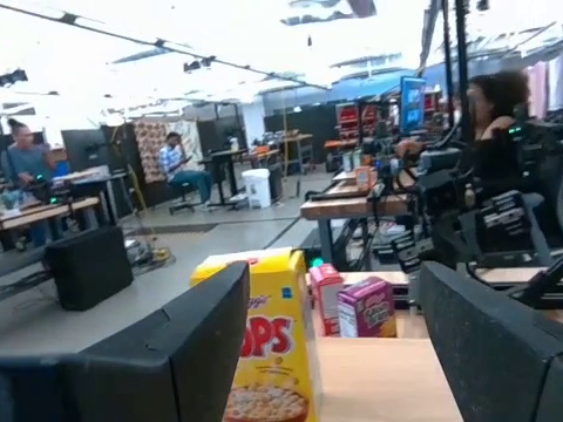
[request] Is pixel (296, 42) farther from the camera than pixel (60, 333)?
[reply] yes
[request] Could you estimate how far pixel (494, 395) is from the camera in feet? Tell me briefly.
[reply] Approximately 0.2 ft.
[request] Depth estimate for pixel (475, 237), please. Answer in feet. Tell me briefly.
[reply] Roughly 1.6 ft from the viewpoint.
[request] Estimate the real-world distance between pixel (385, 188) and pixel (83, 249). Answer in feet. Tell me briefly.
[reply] Estimated: 8.8 ft.
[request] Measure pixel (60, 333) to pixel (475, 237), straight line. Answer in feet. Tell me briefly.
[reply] 10.6 ft
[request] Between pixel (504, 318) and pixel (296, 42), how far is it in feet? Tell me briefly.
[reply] Around 18.4 ft, point to point.
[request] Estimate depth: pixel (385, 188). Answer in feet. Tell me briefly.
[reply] Estimated at 6.1 ft.
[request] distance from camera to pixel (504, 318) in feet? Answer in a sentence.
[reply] I'd say 0.2 ft.
